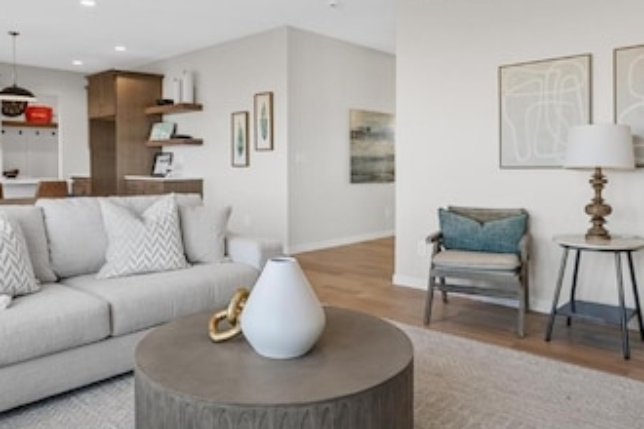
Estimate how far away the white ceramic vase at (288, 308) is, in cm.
187.1
